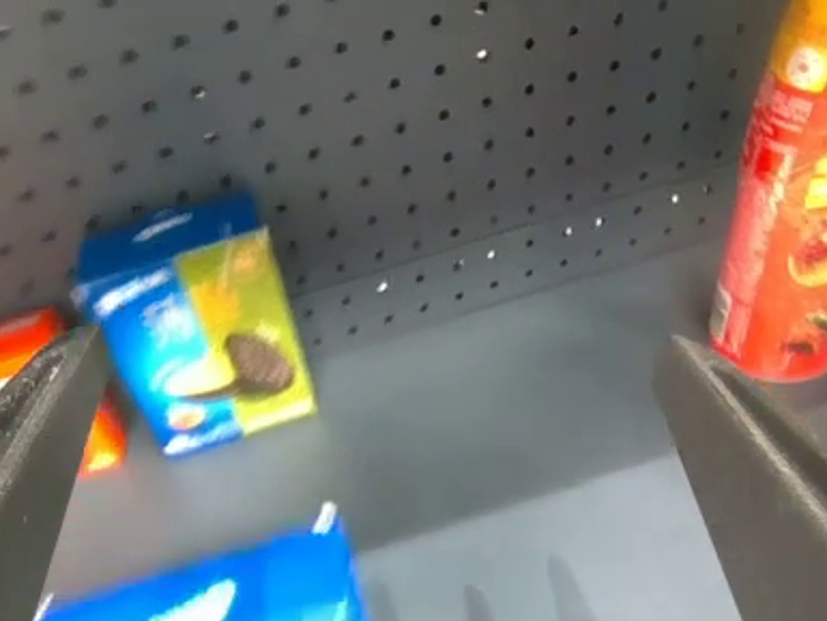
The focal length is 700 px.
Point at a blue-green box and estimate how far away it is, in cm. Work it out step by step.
Position in the image: (200, 323)
Opposite edges: (156, 213), (224, 442)
Span in pixels = √((224 - 156)² + (442 - 213)²) = 239 px
Actual span ≈ 14.1 cm
Depth = focal length · actual span / span in pixels = 700 · 14.1 / 239 = 41.3 cm
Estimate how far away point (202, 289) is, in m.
0.36
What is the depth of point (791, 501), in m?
0.09
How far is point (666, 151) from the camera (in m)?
0.43
